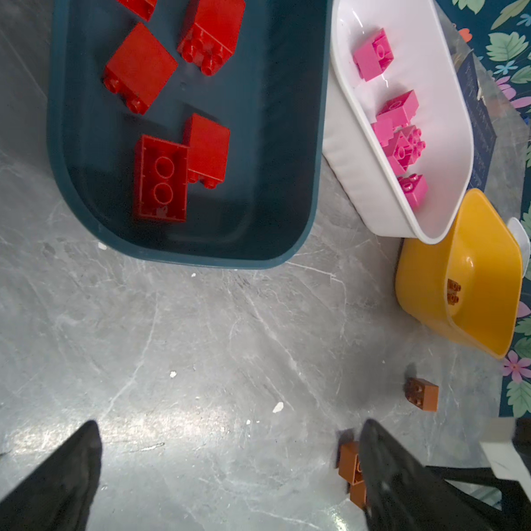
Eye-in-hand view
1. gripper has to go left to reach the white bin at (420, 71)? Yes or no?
No.
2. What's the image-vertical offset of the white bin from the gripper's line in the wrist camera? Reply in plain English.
The gripper-frame vertical offset from the gripper line to the white bin comes out to 12.1 cm up.
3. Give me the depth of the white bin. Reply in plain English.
The z-distance from the camera to the white bin is 32.9 cm.
